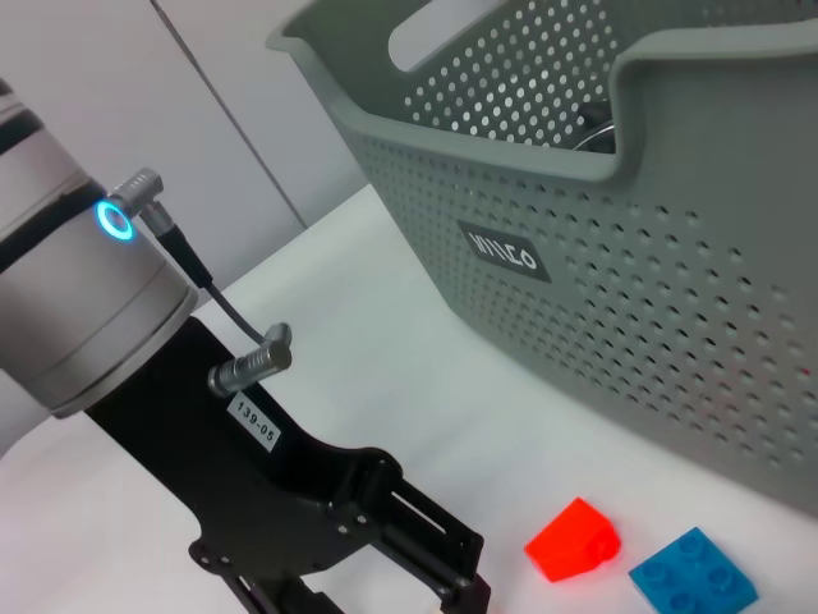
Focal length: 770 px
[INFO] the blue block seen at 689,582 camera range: 0.270 m.
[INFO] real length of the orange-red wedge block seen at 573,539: 0.033 m.
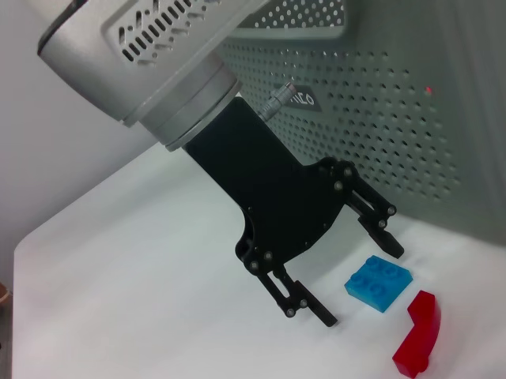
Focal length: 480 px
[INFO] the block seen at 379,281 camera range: 0.311 m.
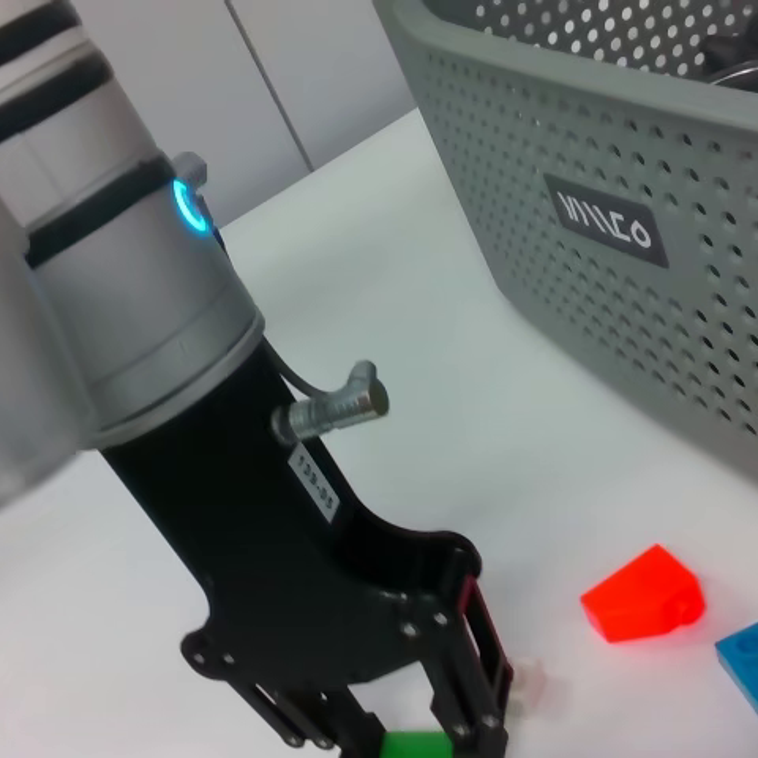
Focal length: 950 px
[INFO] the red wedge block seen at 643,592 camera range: 0.294 m.
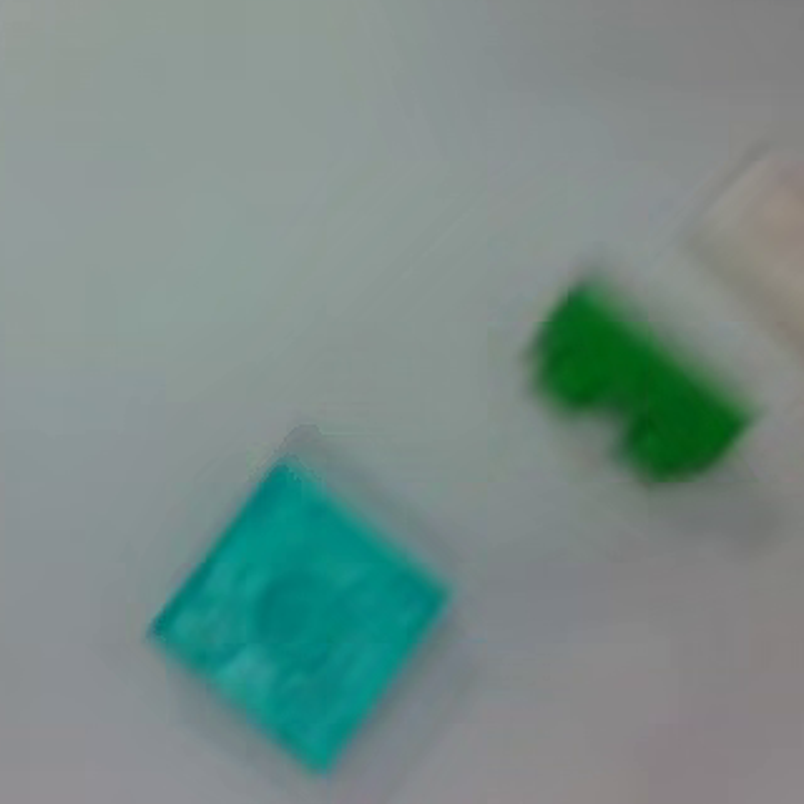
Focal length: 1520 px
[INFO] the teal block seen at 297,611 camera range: 0.221 m.
